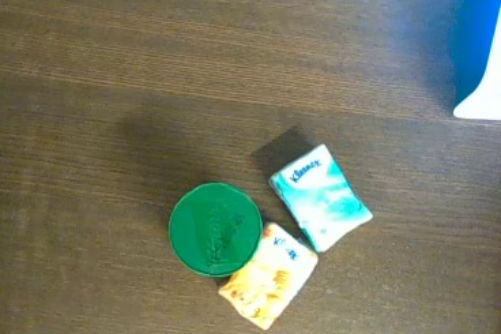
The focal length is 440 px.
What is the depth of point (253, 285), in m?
0.36
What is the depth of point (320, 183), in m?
0.36
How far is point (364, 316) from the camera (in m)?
0.39
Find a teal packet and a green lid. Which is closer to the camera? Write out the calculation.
Teal packet: at (311, 184), depth ≈ 36.1 cm
Green lid: at (217, 226), depth ≈ 31.0 cm
Depths: 31.0 < 36.1
Closer to the camera: green lid
